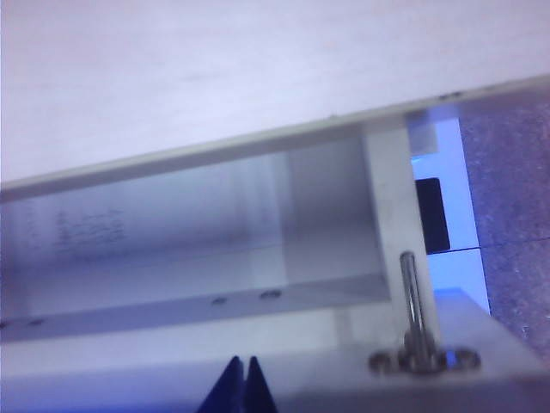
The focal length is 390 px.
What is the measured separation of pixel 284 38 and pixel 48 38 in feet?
0.199

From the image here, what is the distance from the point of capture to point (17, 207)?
0.277 m

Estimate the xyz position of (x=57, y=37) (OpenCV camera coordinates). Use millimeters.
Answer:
(-56, -42, 98)

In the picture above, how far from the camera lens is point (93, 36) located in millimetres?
96

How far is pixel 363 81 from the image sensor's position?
0.085 metres

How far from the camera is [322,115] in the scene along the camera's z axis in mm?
86

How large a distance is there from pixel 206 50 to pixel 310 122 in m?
0.030

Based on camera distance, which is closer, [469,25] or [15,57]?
[469,25]

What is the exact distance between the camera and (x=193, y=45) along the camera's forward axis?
9.2cm

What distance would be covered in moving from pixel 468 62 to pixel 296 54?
3.6cm

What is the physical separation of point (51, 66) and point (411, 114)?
0.088 meters

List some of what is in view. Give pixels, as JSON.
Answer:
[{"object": "key", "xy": [412, 310]}]

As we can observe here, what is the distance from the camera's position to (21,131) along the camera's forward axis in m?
0.100

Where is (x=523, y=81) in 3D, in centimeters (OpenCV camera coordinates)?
(4.9, -2.5, 7.9)

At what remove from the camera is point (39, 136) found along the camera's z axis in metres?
0.099

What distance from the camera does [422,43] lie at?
8.2cm

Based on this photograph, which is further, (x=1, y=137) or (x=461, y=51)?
(x=1, y=137)
